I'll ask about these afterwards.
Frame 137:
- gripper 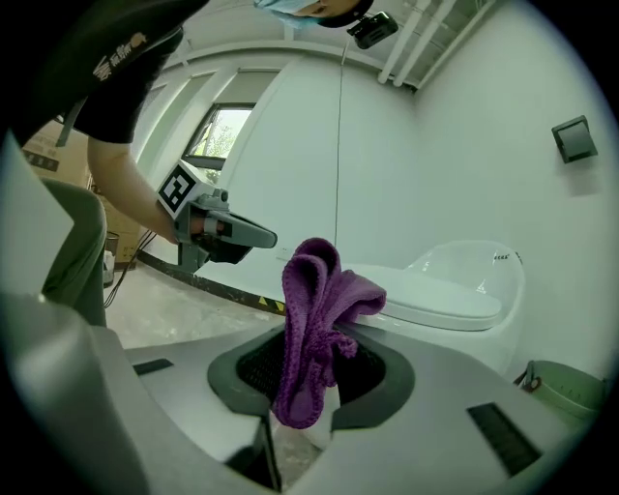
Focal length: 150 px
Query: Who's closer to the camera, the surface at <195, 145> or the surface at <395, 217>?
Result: the surface at <395, 217>
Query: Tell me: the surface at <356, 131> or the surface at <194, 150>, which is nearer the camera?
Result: the surface at <356, 131>
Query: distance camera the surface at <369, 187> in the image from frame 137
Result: 98.8 cm
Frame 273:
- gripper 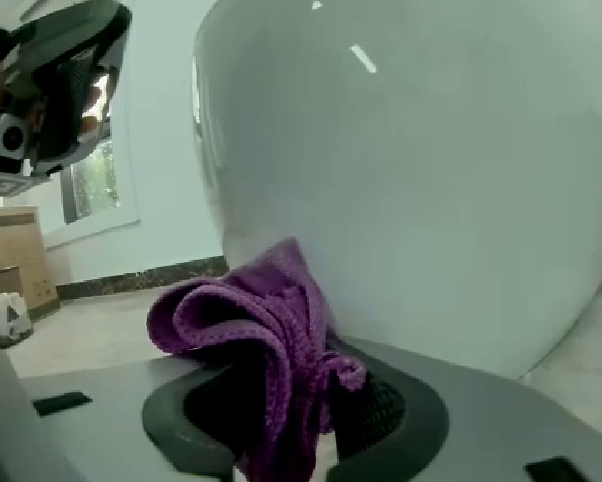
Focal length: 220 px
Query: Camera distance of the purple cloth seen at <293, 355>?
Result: 8.4 cm
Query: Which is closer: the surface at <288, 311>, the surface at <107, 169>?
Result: the surface at <288, 311>
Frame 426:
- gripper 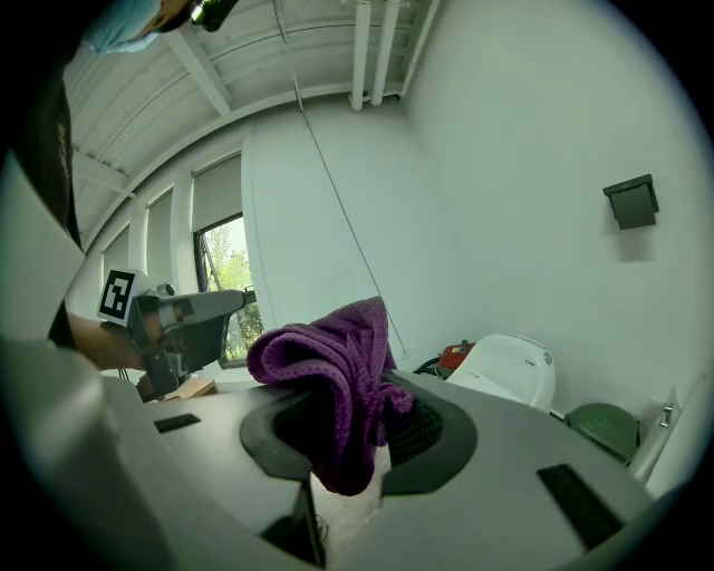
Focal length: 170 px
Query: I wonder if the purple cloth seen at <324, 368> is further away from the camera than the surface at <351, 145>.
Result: no
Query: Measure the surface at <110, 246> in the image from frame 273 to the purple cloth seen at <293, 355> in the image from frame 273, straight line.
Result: 126.5 cm
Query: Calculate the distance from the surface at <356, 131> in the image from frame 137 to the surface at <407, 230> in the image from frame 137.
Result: 91.4 cm
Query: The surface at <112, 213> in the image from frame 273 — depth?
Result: 87.1 cm
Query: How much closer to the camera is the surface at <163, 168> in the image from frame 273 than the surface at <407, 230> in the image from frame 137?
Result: 14.4 cm
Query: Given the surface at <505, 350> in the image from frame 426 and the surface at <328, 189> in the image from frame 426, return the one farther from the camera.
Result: the surface at <328, 189> in the image from frame 426
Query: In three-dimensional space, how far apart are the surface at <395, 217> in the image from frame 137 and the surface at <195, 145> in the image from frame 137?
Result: 213.8 cm
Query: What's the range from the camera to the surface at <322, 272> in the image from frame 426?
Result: 112.7 cm
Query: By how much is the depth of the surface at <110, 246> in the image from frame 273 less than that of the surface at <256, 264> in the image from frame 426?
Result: 19.2 cm
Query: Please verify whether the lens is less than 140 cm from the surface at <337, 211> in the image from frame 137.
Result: yes
